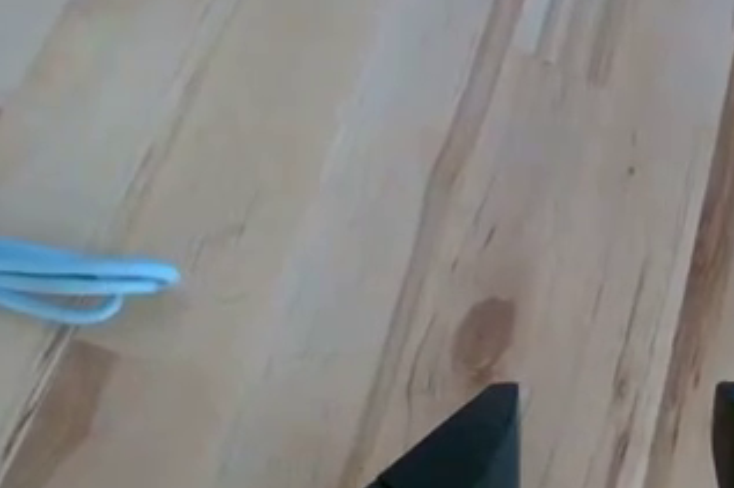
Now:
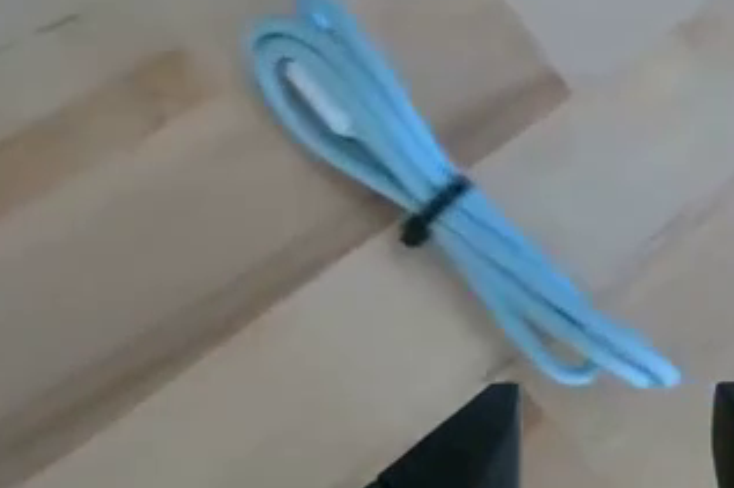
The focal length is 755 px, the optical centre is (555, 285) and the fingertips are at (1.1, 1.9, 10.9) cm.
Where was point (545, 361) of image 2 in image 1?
[71, 315]
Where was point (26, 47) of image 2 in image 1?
out of view
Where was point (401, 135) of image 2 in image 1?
out of view
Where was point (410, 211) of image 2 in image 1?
out of view
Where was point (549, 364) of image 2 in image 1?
[75, 314]
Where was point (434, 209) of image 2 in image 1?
out of view
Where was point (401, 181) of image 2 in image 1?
out of view
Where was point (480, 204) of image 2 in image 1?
out of view
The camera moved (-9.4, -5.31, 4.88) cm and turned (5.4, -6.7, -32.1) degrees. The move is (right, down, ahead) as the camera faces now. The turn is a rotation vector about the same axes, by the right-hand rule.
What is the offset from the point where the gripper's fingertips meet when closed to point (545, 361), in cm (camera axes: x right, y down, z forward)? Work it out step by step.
In image 1: (71, 315)
Lens distortion: small
With the camera's turn undone = (71, 315) rotated by (-5.4, 6.7, 32.1) degrees = (221, 157)
Disparity in x = 221 - 545 = -324 px
Pixels from centre = 221 - 555 = -334 px
Depth = (focal length × move right - pixels from centre × move ahead) / disparity = (755 × (-9.4) - (-334) × 4.88) / (-324) = (-7097 - (-1629.92)) / (-324) = -5467.08 / (-324) = 16.9 cm
Right of the camera = (x - centre x) × depth / focal length = (545 - 555) × 16.9 / 755 = -0.2 cm
Down from the camera = (y - centre y) × depth / focal length = (361 - 285) × 16.9 / 755 = 1.7 cm
From the fingertips = (right, down, depth) - fingertips = (-0.2, 1.7, 16.9) - (1.1, 1.9, 10.9) = (-1.3, -0.2, 6.0) cm
Would closing now pinch that exact spot? no
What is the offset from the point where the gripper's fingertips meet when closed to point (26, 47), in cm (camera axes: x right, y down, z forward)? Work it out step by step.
In image 1: out of view, so can't triangulate
Depth ≈ 15.1 cm
Right of the camera = (x - centre x) × depth / focal length = (26 - 555) × 15.1 / 755 = -10.6 cm
Down from the camera = (y - centre y) × depth / focal length = (47 - 285) × 15.1 / 755 = -4.8 cm
From the fingertips = (right, down, depth) - fingertips = (-10.6, -4.8, 15.1) - (1.1, 1.9, 10.9) = (-11.7, -6.7, 4.2) cm
Would closing now pinch that exact spot? no
